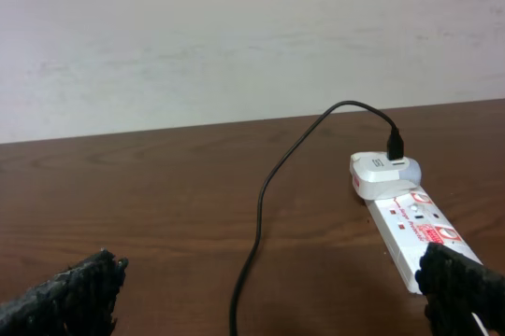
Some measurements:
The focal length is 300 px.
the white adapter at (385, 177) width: 0.071 meters
